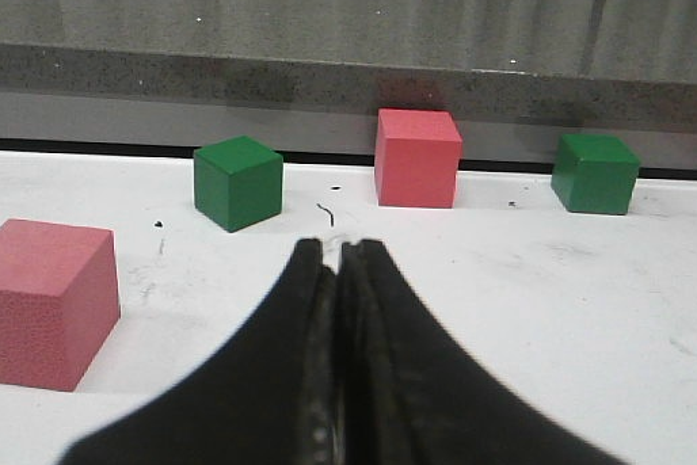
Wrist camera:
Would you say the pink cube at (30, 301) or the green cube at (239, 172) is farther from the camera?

the green cube

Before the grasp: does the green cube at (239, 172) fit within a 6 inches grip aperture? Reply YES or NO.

YES

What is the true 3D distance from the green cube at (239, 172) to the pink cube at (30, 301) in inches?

approximately 6.9 inches

